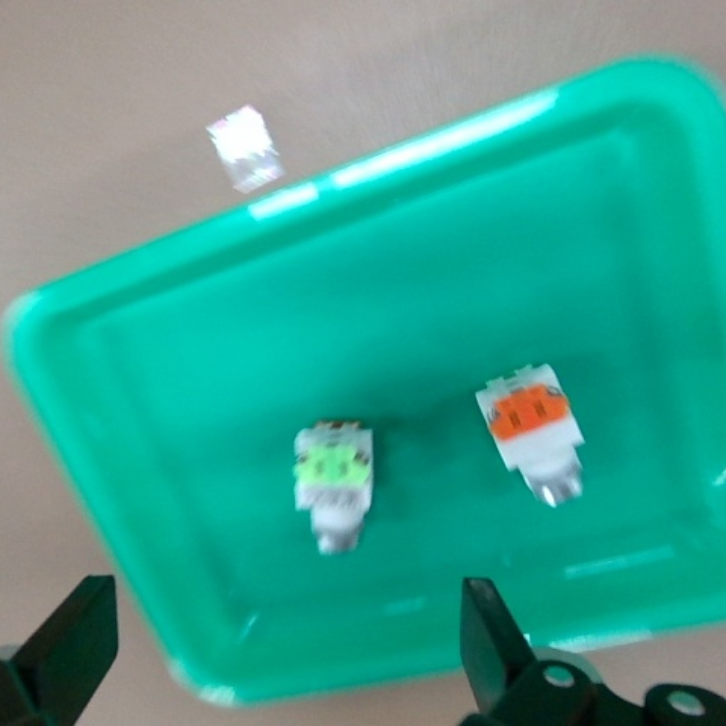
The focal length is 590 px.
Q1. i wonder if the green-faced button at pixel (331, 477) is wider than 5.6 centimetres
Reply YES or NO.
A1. NO

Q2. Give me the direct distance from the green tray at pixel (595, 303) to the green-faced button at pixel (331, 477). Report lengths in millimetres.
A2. 149 millimetres or so.

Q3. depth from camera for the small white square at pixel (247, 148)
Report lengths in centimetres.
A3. Looks like 27 centimetres.

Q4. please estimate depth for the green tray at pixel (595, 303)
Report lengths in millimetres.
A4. Around 274 millimetres.

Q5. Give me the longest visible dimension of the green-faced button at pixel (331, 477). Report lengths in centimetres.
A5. About 7 centimetres.

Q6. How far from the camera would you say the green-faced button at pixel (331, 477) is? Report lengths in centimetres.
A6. Depth: 28 centimetres.

